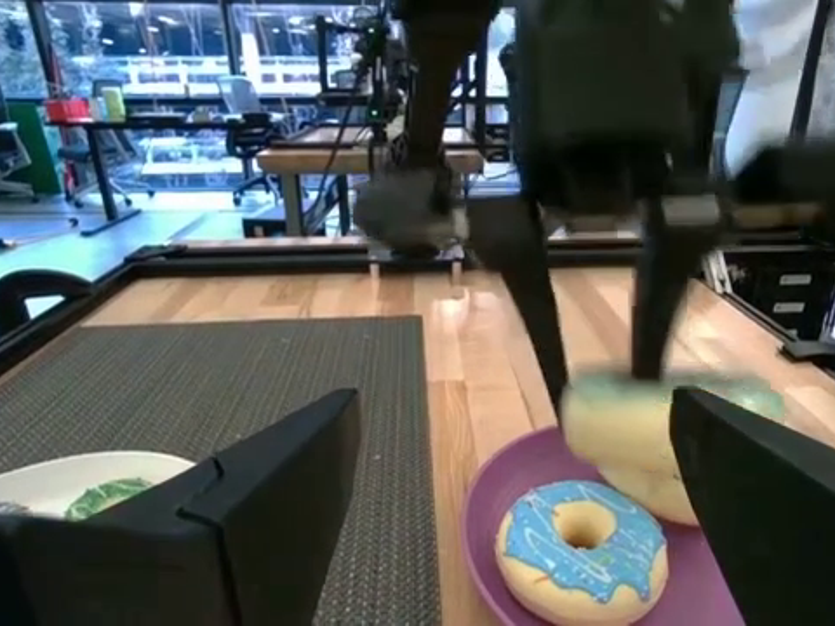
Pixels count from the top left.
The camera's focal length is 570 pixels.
how about the blue-iced donut at (585, 539), up or down from the gripper's centerline in the gripper cam?
Answer: down
how far is the blue-iced donut at (585, 539) in front of gripper along the direction its pointing
Answer: 13.3 cm
Determine the left-right offset of the blue-iced donut at (585, 539) from the fingertips.
Answer: 4.8 cm right
